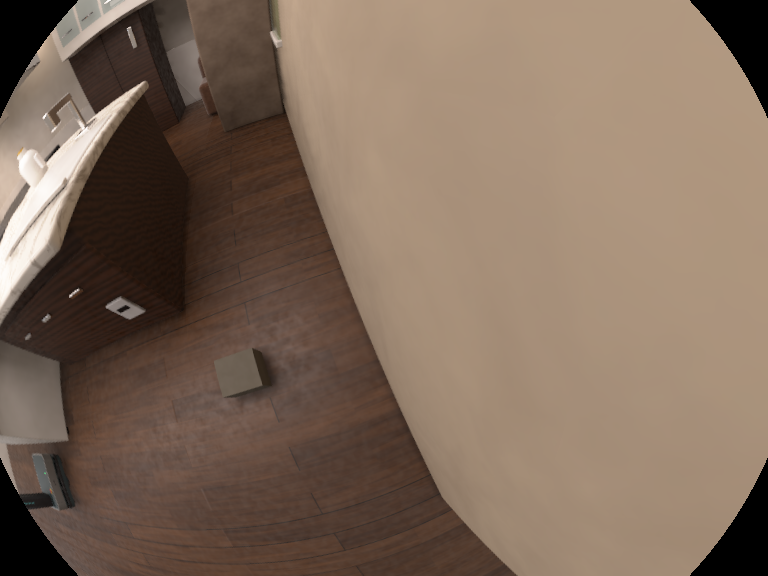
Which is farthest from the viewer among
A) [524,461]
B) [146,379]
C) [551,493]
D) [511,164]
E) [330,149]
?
[146,379]

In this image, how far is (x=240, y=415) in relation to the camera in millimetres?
998

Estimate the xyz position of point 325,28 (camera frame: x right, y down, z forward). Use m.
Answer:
(-0.121, -0.536, 0.314)

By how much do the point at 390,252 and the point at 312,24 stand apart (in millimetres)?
634

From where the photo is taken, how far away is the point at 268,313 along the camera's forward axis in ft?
3.99

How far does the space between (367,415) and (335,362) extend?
0.972 ft

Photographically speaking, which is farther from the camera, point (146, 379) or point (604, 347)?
point (146, 379)

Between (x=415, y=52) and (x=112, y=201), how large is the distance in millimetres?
1326

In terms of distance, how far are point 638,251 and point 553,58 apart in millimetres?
109

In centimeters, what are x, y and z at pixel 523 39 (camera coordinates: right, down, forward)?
(8.0, -14.2, 7.8)

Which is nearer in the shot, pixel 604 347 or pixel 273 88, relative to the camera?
pixel 604 347

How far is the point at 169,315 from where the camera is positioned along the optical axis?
1082 mm

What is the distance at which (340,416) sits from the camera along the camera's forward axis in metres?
1.06

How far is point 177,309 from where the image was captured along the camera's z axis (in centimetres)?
108.1

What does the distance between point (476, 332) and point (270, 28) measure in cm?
248.8

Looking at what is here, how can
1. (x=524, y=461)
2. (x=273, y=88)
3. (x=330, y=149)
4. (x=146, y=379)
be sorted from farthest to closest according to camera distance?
(x=273, y=88) → (x=146, y=379) → (x=330, y=149) → (x=524, y=461)

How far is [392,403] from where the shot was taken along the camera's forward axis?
1.11 metres

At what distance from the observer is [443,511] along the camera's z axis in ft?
2.94

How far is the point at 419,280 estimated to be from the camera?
0.37 meters

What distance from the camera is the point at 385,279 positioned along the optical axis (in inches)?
21.99

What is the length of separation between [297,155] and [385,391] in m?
1.75

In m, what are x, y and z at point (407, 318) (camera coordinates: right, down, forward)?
(0.047, 0.061, 0.499)

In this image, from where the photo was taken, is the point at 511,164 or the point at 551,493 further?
the point at 551,493
